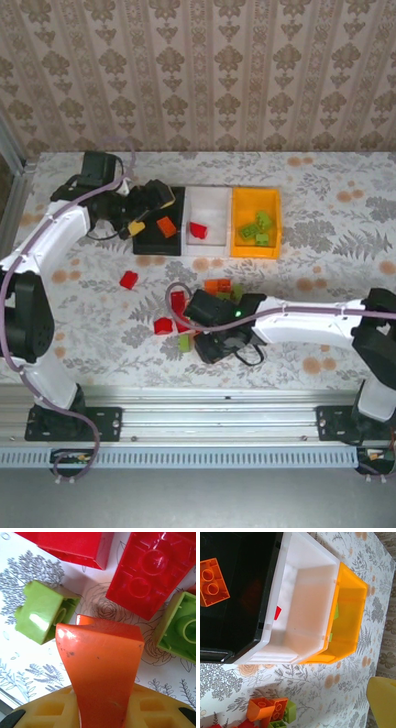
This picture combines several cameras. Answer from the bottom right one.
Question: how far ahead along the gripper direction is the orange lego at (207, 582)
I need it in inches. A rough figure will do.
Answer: 5 in

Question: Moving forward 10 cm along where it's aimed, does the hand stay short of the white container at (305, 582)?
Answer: Yes

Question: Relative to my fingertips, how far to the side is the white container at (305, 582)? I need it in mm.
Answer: 45 mm to the right

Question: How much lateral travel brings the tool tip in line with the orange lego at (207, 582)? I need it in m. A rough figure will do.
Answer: 0.08 m to the left

